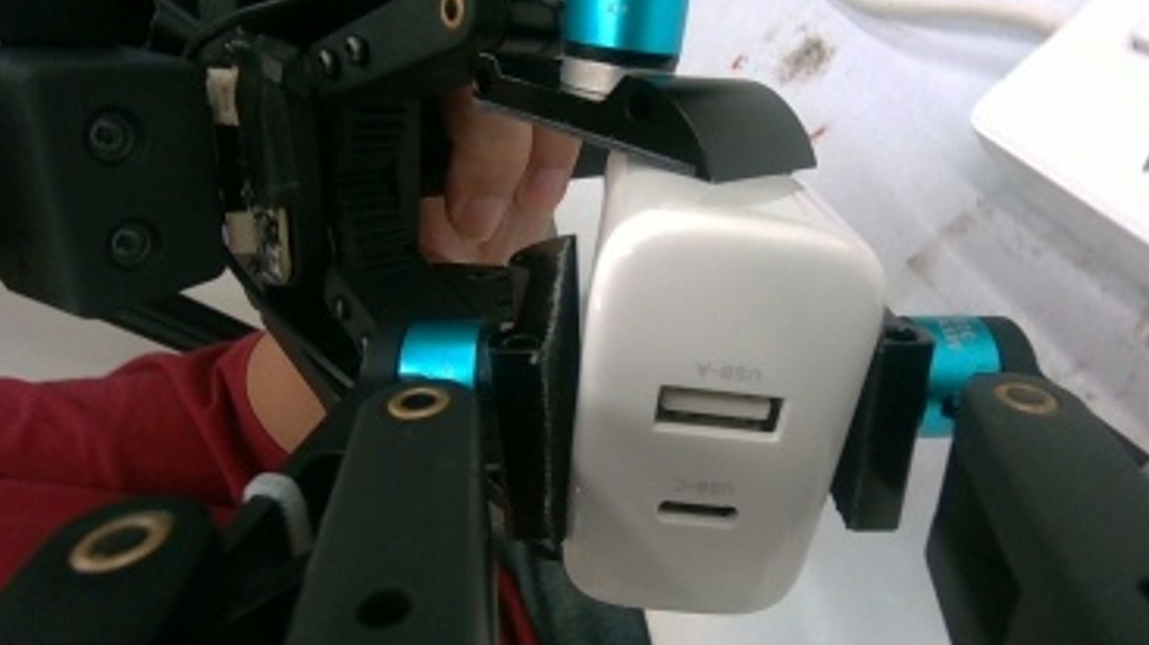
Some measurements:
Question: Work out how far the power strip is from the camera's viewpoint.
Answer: ~15.9 cm

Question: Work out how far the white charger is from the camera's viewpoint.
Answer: ~6.8 cm

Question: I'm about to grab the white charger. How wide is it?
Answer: ~3.0 cm

